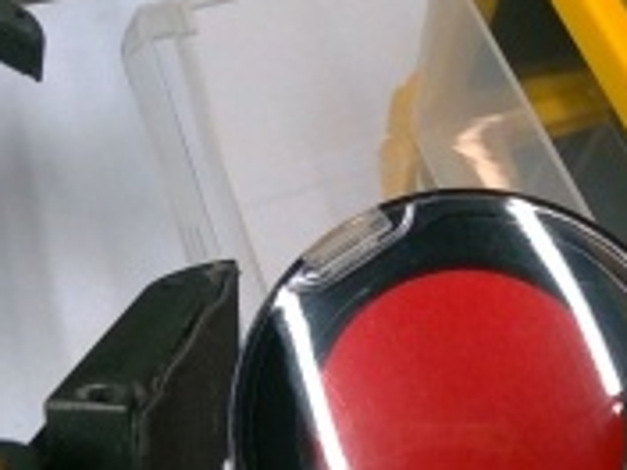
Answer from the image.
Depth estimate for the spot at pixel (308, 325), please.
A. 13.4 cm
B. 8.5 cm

B.

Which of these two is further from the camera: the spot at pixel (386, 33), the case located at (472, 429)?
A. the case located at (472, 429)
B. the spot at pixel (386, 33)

B.

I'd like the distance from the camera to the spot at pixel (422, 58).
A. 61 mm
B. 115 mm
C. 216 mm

C.

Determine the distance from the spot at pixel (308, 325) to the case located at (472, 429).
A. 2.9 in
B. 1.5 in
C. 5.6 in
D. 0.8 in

D.

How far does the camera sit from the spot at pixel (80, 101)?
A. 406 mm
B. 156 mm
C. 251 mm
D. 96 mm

A.

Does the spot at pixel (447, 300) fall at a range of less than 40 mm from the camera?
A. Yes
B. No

B.

